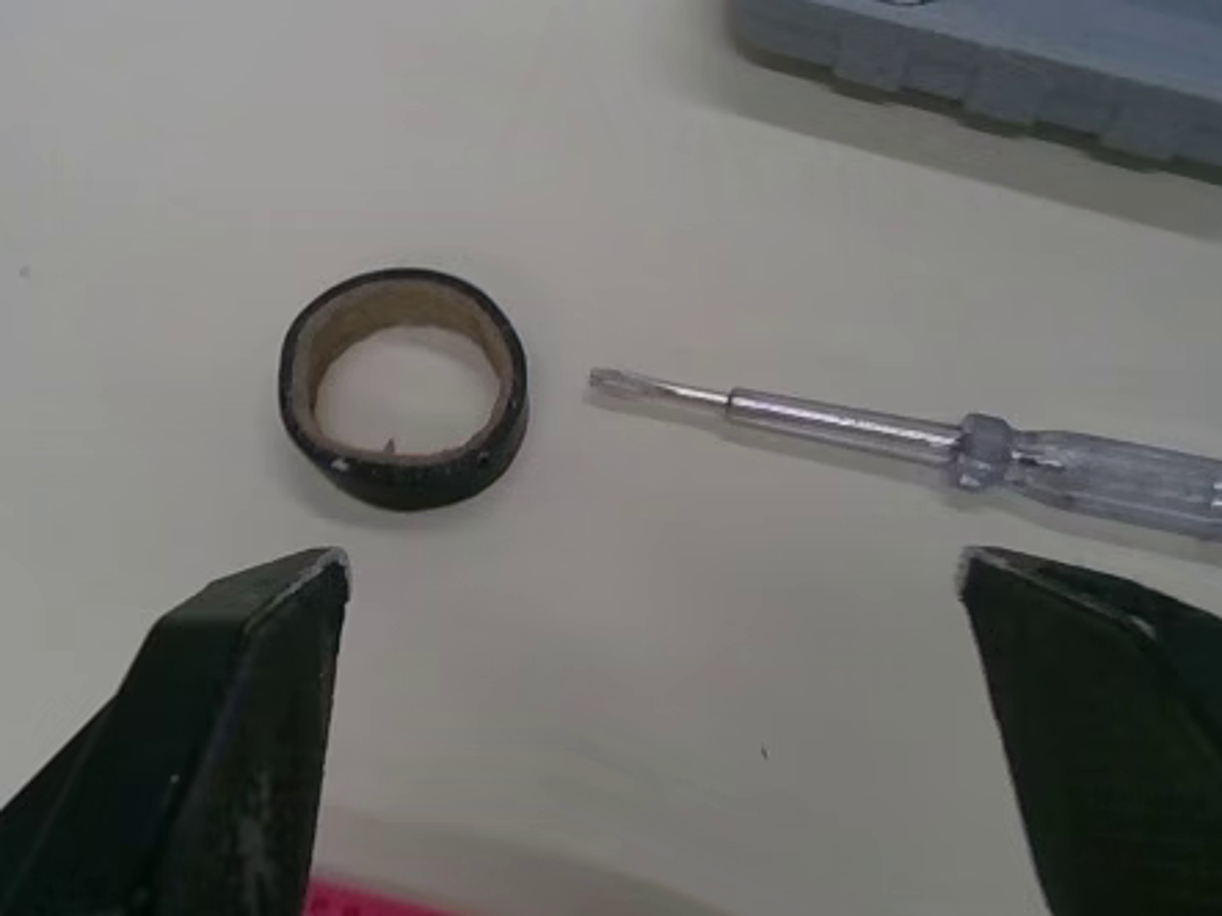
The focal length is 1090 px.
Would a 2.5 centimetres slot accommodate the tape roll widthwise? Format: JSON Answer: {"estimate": false}
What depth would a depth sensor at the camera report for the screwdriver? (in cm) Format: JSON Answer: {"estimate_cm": 18.3}
